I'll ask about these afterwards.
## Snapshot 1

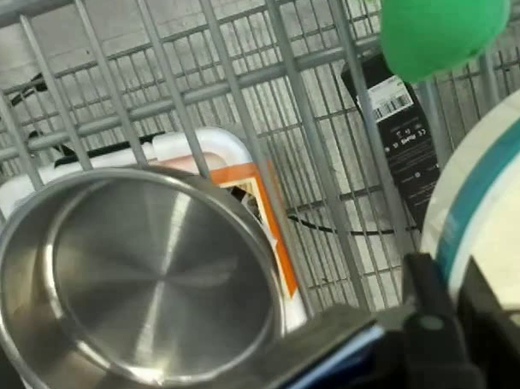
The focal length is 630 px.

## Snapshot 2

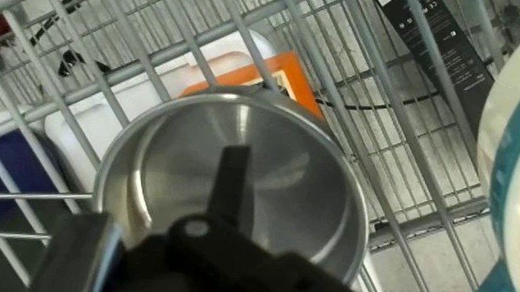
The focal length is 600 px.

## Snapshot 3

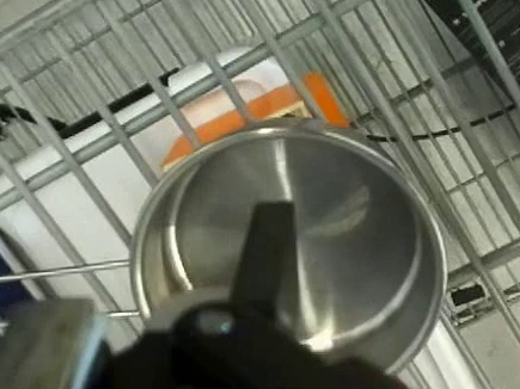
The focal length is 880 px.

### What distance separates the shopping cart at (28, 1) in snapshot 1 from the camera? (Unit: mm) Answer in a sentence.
Looking through the camera, the shopping cart at (28, 1) in snapshot 1 is about 235 mm away.

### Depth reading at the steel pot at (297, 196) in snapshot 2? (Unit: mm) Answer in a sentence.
The z-distance from the camera to the steel pot at (297, 196) in snapshot 2 is 239 mm.

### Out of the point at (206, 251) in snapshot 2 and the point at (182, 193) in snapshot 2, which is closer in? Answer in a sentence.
Looking at the point at (206, 251) in snapshot 2 and the point at (182, 193) in snapshot 2, the camera sits closer to the point at (206, 251) in snapshot 2.

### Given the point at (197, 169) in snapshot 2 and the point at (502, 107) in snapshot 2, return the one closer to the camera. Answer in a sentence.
Of the two, the point at (197, 169) in snapshot 2 and the point at (502, 107) in snapshot 2, the one nearest the camera is the point at (502, 107) in snapshot 2.

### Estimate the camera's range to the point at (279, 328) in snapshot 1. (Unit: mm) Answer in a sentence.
The estimated depth of the point at (279, 328) in snapshot 1 from the camera is 220 mm.

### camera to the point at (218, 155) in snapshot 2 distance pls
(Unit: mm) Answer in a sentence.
The depth of the point at (218, 155) in snapshot 2 is 249 mm.

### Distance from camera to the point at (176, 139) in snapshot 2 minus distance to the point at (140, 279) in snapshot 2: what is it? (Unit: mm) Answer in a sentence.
The distance from the camera to the point at (176, 139) in snapshot 2 exceeds that to the point at (140, 279) in snapshot 2 by 133 mm.

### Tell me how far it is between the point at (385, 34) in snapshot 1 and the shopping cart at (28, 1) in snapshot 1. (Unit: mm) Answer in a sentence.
distance from the point at (385, 34) in snapshot 1 to the shopping cart at (28, 1) in snapshot 1 is roughly 126 mm

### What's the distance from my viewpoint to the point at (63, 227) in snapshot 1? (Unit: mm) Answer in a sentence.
The camera is separated from the point at (63, 227) in snapshot 1 by 245 mm.

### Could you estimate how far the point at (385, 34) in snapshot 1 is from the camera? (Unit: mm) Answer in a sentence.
From where the picture was taken, the point at (385, 34) in snapshot 1 is about 196 mm away.

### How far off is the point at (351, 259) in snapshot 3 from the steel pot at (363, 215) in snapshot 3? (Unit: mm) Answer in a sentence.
Going straight from the steel pot at (363, 215) in snapshot 3 to the point at (351, 259) in snapshot 3 covers 17 mm.

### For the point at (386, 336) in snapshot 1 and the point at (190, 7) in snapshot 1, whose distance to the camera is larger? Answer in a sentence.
Of the point at (386, 336) in snapshot 1 and the point at (190, 7) in snapshot 1, the more distant from the viewpoint is the point at (190, 7) in snapshot 1.

